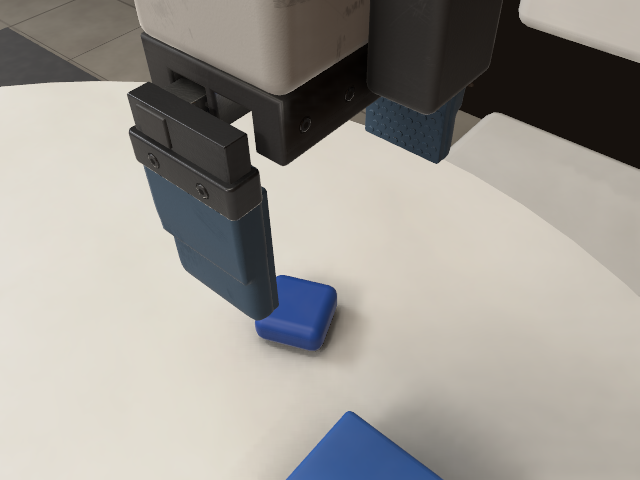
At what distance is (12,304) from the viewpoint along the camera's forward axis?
464 mm

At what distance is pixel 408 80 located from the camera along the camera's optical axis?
154mm

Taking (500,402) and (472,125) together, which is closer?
(500,402)

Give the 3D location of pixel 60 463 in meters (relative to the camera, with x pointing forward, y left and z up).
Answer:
(0.377, 0.160, -0.138)

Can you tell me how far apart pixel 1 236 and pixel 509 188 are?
70.6 cm

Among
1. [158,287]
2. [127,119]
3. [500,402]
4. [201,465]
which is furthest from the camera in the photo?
[127,119]

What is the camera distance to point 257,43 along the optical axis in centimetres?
13.4

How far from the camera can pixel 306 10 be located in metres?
0.132

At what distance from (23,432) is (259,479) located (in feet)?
0.513

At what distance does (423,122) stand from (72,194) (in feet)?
1.323

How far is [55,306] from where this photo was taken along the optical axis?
462 millimetres

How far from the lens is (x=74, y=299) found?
1.529ft

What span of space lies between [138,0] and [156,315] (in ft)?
1.083

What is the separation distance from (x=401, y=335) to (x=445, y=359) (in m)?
0.035

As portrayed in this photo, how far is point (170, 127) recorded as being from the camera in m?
0.156

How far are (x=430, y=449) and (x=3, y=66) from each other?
2.233 metres

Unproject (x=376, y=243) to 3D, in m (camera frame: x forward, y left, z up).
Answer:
(0.501, -0.046, -0.003)

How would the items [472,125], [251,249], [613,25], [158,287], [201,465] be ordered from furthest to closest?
[472,125] > [613,25] > [158,287] > [201,465] > [251,249]

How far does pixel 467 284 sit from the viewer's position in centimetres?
47.0

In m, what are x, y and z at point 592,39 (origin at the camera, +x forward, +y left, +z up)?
(0.872, -0.388, 0.285)

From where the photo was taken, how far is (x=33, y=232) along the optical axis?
51.7 cm

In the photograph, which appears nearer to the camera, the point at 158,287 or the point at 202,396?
the point at 202,396
